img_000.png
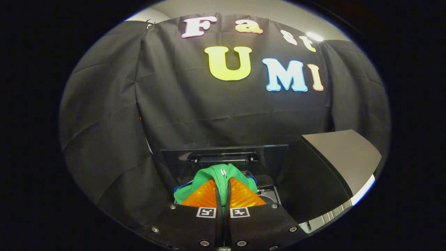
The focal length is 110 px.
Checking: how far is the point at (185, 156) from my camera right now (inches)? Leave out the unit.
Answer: 11.5
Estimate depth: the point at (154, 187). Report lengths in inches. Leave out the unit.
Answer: 21.6
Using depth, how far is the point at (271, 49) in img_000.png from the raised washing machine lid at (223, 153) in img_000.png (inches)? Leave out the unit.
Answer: 37.0
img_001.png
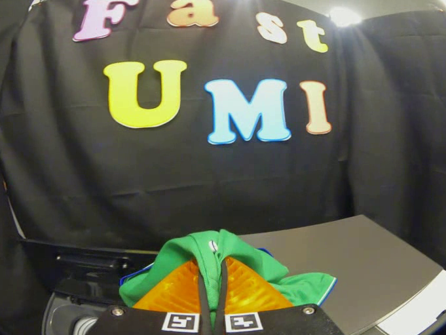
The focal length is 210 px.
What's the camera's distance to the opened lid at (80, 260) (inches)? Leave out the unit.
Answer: 12.4
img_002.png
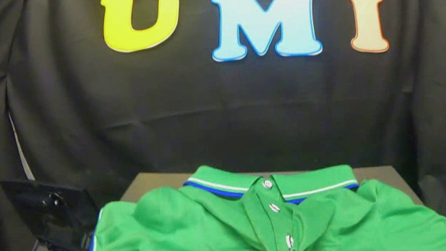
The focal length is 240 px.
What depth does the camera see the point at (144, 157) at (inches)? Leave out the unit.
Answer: 34.0
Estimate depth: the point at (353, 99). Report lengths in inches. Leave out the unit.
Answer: 30.4
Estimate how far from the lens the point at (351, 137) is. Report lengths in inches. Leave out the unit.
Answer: 32.3
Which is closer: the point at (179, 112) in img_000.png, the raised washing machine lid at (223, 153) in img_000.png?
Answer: raised washing machine lid at (223, 153) in img_000.png
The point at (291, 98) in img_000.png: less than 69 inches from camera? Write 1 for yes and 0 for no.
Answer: 1
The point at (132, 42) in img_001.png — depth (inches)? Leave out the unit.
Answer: 27.6
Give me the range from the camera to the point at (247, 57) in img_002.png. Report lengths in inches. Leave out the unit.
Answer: 30.3
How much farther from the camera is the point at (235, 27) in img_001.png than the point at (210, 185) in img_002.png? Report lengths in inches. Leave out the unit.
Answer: 22.5
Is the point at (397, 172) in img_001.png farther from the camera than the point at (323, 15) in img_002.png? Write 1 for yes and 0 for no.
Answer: 1
